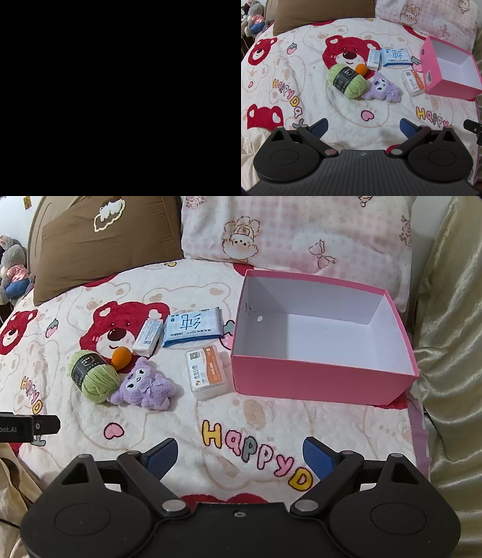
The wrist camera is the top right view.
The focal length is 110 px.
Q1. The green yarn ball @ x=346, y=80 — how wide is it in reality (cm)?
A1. 7.2 cm, roughly.

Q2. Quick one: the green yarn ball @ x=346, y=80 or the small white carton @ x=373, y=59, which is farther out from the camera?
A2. The small white carton is deeper.

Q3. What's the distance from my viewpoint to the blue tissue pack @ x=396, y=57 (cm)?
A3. Looks like 40.4 cm.

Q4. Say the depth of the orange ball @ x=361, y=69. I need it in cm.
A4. Somewhere near 36.5 cm.

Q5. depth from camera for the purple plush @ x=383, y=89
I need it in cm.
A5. Depth: 32.6 cm.

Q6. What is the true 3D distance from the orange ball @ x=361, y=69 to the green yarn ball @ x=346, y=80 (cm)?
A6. About 8.9 cm.

